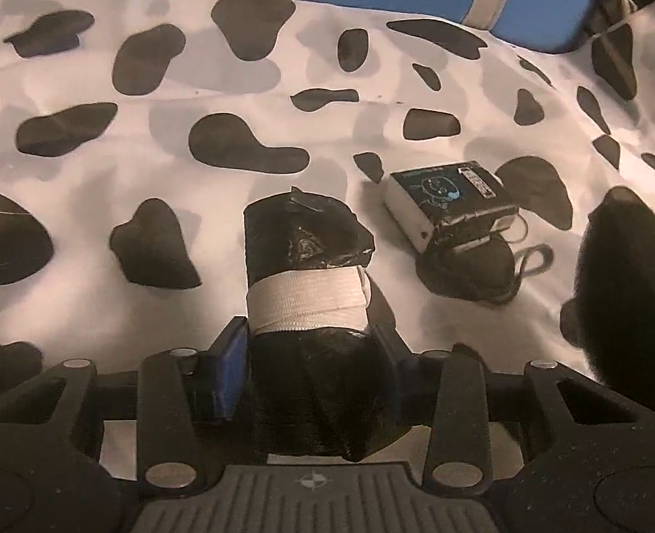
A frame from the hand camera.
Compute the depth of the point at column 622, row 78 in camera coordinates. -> About 47.2 centimeters
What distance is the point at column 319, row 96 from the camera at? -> About 34.1 centimeters
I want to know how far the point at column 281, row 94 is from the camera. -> About 33.2 centimeters
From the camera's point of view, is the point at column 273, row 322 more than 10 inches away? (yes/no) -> No
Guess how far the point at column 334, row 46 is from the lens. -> About 37.3 centimeters
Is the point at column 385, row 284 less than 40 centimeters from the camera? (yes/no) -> Yes
